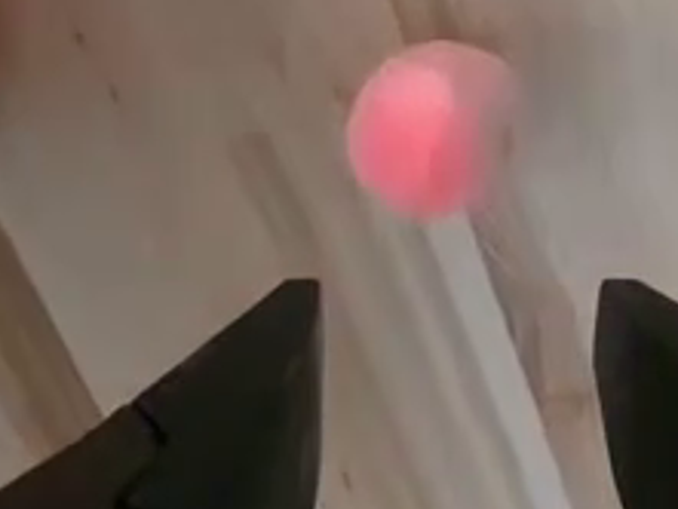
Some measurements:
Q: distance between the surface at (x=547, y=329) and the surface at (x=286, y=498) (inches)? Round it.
Approximately 5 in
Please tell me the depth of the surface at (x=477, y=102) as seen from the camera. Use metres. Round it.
Approximately 0.17 m
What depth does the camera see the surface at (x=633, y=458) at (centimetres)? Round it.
Approximately 9 cm
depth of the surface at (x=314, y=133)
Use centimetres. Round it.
Approximately 19 cm
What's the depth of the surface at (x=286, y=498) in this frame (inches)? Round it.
Approximately 3 in
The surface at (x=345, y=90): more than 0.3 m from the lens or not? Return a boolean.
False
